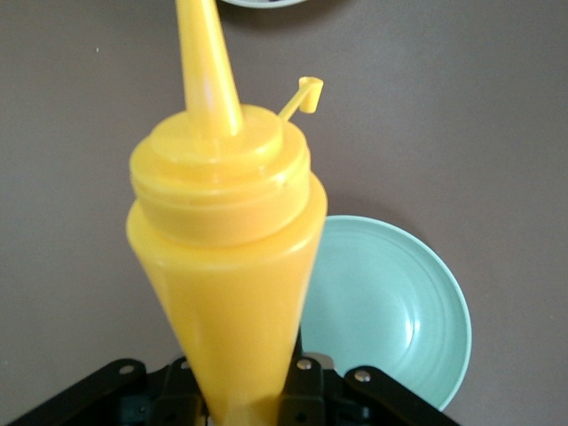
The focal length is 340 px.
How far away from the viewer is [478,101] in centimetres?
26.9

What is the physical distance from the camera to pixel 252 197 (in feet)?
0.24

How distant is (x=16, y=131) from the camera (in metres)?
0.35

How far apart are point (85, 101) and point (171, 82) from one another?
0.09m

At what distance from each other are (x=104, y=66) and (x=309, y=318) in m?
0.30

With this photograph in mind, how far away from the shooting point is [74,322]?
358 millimetres

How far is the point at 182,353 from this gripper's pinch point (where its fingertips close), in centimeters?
21.6

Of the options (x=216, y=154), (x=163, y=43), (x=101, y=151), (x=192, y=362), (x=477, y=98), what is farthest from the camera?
(x=101, y=151)

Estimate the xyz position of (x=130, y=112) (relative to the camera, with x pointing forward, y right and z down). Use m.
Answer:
(0.322, -0.147, -0.097)

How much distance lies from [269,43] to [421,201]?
0.19 m

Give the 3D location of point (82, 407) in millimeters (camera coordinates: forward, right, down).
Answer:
(94, -56, 53)

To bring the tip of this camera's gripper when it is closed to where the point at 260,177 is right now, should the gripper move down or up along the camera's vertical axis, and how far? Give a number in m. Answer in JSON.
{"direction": "up", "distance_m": 0.068}

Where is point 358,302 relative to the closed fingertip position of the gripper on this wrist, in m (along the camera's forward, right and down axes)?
(0.134, 0.074, 0.016)

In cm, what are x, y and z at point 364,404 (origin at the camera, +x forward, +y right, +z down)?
(10.1, 2.3, 5.6)

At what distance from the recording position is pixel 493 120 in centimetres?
26.8

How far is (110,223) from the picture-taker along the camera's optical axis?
339 mm

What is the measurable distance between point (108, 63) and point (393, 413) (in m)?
0.36

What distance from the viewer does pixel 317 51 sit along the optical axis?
0.941 ft

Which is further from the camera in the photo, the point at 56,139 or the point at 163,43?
the point at 56,139

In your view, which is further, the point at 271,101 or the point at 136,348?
the point at 136,348

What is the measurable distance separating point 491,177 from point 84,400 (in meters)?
0.29

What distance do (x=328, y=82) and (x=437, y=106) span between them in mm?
90

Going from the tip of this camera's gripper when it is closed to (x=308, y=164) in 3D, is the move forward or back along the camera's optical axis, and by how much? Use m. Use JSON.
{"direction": "forward", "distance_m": 0.105}

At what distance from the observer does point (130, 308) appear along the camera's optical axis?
0.34 metres

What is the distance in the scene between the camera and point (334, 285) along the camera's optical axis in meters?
0.30

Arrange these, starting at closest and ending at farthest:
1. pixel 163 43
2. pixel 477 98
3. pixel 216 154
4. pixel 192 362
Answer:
pixel 216 154
pixel 192 362
pixel 477 98
pixel 163 43
